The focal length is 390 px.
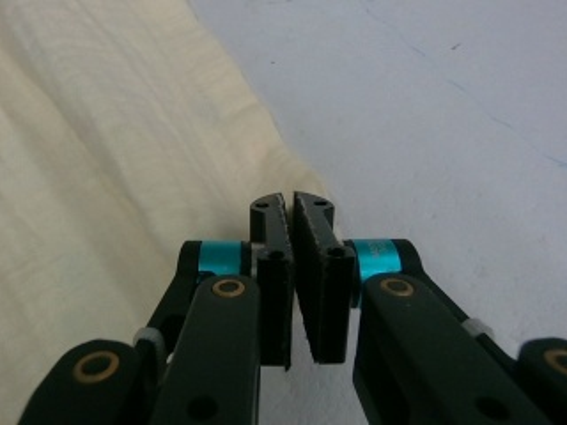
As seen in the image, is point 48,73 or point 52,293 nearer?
point 52,293

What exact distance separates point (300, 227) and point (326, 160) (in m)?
0.044

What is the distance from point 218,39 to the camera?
147 millimetres

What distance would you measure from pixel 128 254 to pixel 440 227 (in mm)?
99

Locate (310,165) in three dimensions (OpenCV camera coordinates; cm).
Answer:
(0.9, -1.6, 13.1)

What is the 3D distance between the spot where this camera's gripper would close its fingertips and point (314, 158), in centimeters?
3.3

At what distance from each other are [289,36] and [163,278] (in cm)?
10.2

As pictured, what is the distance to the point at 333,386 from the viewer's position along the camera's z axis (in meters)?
0.108

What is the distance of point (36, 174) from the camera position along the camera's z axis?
0.126 m

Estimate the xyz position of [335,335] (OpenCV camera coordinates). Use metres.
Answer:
(0.011, 0.026, 0.081)

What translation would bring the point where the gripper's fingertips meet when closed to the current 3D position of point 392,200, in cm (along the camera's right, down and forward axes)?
(3.7, -1.0, 1.5)

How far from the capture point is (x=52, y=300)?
0.112m

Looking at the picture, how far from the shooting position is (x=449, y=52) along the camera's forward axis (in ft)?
0.489

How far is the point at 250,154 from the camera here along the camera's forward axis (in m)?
0.117

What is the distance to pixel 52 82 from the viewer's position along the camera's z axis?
0.453 feet

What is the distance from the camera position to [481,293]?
119mm

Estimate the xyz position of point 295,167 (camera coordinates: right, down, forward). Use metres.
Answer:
(0.003, -0.015, 0.125)

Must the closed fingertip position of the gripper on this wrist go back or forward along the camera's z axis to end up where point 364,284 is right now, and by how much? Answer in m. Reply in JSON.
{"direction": "back", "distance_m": 0.039}

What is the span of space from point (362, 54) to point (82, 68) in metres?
0.107

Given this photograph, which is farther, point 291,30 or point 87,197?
point 291,30

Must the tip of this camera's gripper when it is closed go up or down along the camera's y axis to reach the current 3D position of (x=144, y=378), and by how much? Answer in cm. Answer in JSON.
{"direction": "down", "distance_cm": 1.9}

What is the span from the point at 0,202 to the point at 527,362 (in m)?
0.147

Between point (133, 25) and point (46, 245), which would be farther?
point (133, 25)

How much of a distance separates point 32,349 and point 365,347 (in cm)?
9.7

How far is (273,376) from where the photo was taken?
108 millimetres
